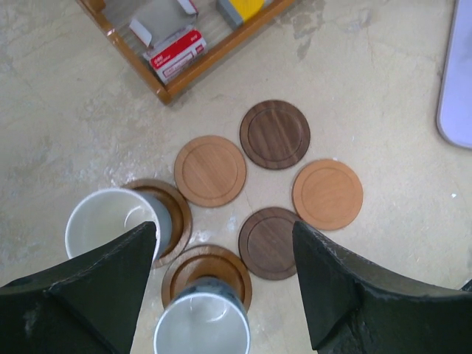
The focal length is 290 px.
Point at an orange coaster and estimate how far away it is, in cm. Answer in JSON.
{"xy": [210, 165], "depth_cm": 35.9}
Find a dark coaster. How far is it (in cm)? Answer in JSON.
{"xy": [266, 248], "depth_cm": 35.5}
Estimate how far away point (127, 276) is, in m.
0.110
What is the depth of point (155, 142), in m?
0.365
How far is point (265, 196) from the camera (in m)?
0.365
